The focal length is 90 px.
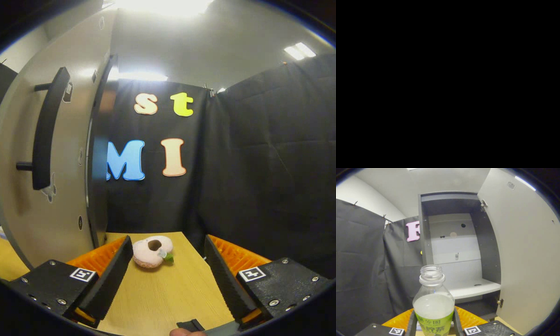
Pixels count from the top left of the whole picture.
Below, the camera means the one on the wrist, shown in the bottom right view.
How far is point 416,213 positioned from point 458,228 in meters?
2.93

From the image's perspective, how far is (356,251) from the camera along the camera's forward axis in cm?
55.4

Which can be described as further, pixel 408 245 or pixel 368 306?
pixel 408 245

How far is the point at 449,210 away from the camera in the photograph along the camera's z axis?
686 mm

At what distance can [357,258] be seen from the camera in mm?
560

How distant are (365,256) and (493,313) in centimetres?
125.1

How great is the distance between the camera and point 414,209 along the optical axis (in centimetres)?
272.2

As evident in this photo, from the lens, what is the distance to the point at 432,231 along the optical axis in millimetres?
716

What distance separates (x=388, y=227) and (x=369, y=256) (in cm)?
64.9

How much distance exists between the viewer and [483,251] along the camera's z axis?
63.4 centimetres

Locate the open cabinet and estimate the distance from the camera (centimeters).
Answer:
(460, 250), 70.7 centimeters

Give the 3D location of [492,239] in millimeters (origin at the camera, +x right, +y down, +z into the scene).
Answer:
(262, -86, 482)

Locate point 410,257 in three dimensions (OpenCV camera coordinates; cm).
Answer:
(-43.6, 7.2, 98.5)

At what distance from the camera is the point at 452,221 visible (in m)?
0.74

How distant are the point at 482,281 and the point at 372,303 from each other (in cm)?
104.4

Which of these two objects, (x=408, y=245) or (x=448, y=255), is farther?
(x=408, y=245)

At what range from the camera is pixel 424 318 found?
0.09 meters

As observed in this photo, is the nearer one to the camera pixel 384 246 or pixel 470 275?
pixel 470 275
